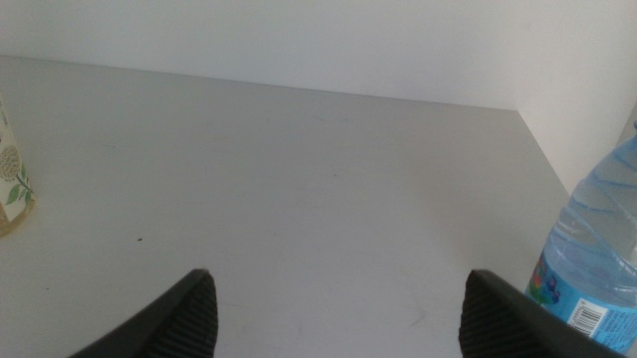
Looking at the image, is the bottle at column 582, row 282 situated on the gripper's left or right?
right
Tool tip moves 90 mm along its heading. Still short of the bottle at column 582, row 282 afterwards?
yes
